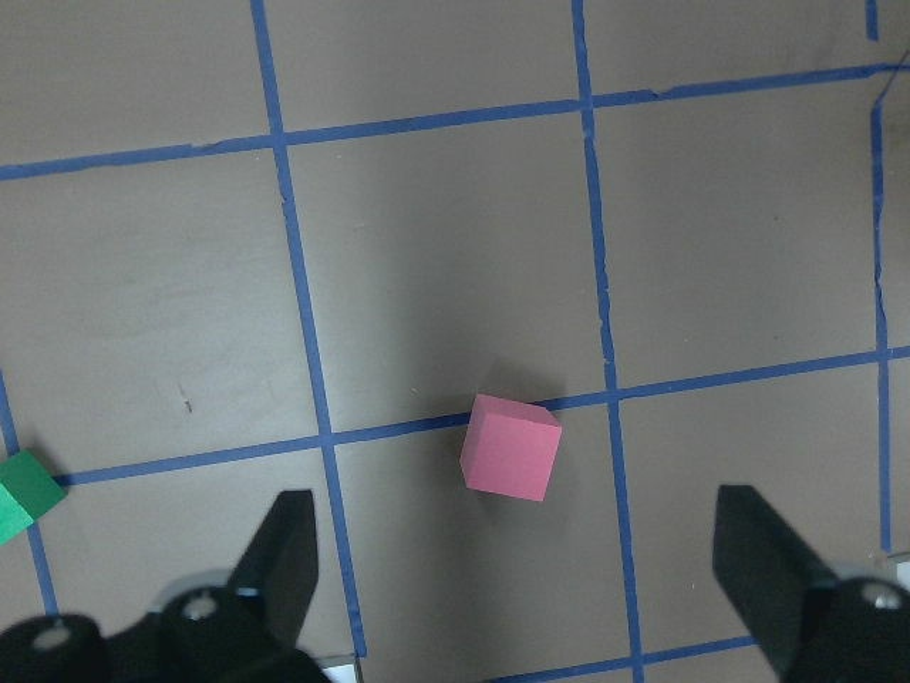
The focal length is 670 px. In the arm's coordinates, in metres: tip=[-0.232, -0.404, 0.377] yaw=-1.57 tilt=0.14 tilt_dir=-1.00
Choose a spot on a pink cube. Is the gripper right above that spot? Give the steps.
Pink cube: pixel (514, 437)
Going straight down, the gripper lands at: (434, 327)
Error right in the picture: about 0.053 m
Error up in the picture: about -0.075 m
Picture right, in the arm's axes = (cos(yaw), sin(yaw)) = (cos(-1.57), sin(-1.57)) = (0.001, -1.000)
Picture up, in the arm's axes = (-sin(yaw), cos(yaw)) = (1.000, 0.001)
Move = error right * picture right + error up * picture up = 0.053 * (0.001, -1.000) + (-0.075) * (1.000, 0.001) = (-0.075, -0.053) m
New position = tip + move = (-0.232, -0.404) + (-0.075, -0.053) = (-0.307, -0.457) m
Length of the move = sqrt((-0.075)^2 + (-0.053)^2) = 0.092 m
Lined up (within 0.02 m)? 0.092 >= 0.02, so no
